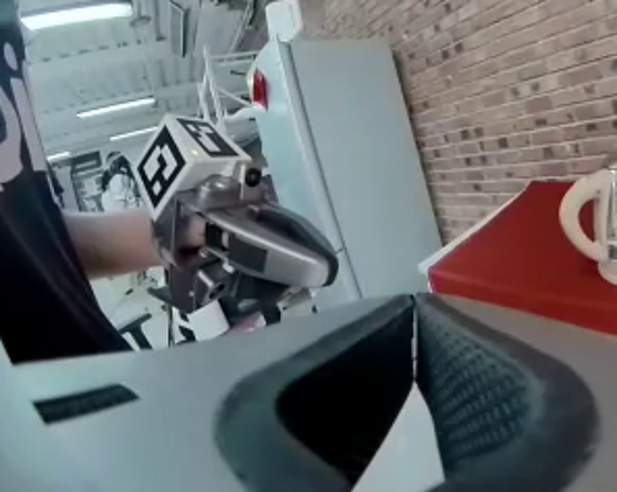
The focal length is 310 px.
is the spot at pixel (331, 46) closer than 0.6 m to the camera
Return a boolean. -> false
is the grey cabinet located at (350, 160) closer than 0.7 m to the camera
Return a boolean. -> false
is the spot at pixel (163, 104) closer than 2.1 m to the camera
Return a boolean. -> false
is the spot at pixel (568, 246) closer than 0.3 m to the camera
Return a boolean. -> false
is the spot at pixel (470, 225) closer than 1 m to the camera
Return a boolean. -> false
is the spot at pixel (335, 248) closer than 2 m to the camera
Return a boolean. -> true
